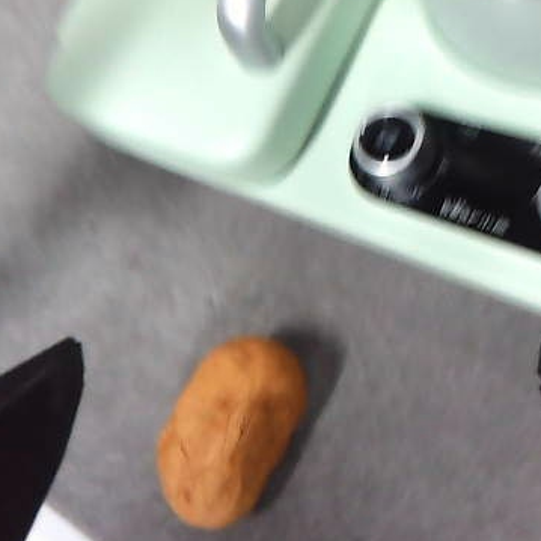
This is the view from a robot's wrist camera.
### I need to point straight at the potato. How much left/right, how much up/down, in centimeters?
left 3.3 cm, down 13.6 cm

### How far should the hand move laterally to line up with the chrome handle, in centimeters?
left 2.8 cm

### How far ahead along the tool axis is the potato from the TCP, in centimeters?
15.6 cm

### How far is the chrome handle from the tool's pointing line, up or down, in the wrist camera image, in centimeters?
up 2.9 cm

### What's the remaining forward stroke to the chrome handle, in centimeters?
20.5 cm

